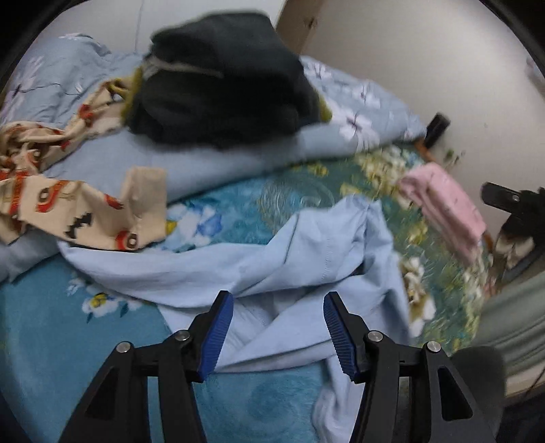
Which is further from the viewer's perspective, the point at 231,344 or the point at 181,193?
the point at 181,193

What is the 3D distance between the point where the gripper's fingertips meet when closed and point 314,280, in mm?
81

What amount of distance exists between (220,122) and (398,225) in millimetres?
370

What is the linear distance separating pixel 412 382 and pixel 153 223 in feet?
0.911

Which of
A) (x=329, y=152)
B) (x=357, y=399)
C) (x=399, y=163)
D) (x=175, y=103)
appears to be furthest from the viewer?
(x=399, y=163)

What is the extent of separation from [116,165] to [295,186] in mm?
286

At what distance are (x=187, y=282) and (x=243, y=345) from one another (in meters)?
0.087

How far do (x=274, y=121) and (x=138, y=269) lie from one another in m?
0.252

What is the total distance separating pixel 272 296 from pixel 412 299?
9.59 inches

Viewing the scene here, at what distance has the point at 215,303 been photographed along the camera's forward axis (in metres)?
0.101

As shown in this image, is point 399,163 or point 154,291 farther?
point 399,163

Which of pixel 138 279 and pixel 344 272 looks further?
pixel 344 272

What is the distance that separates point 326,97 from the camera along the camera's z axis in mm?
503

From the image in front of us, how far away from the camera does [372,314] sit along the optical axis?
0.242 metres

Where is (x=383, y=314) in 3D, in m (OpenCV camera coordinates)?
(0.149, 0.107, 0.241)

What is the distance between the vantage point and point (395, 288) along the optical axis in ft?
0.764

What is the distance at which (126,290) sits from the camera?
0.182 metres

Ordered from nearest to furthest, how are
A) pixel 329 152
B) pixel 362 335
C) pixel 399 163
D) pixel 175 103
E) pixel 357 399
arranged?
pixel 362 335, pixel 357 399, pixel 175 103, pixel 329 152, pixel 399 163

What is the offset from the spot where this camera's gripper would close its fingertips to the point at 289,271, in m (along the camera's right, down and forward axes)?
(0.015, -0.001, 0.062)

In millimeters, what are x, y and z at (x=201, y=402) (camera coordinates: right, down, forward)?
(-72, 166, 150)

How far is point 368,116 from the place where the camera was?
515 millimetres

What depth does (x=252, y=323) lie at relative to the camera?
0.680ft

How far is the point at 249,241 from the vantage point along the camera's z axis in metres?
0.264

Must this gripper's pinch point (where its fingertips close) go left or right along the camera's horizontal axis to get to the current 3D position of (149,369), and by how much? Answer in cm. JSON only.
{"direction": "left", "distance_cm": 4.9}

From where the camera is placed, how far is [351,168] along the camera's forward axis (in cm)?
42.4

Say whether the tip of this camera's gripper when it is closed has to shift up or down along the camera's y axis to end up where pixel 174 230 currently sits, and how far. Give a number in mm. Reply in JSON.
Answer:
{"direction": "up", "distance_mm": 41}

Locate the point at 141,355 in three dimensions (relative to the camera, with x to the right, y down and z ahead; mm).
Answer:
(-53, 49, 62)
